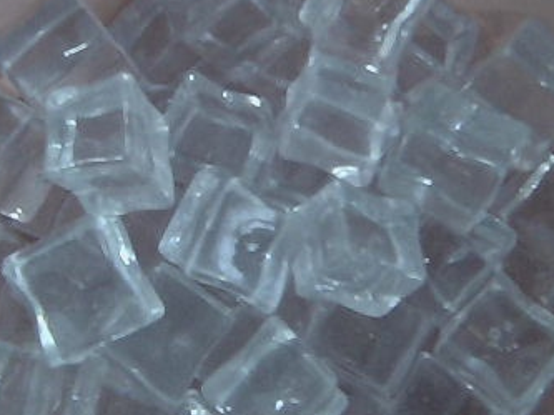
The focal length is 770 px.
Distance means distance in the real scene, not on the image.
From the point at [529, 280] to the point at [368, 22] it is 7 centimetres.
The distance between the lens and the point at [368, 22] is 17 centimetres.
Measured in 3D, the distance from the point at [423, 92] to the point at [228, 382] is 8 centimetres.
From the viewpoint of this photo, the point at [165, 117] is 17 centimetres away.
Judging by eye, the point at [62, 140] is 16 centimetres from the camera.
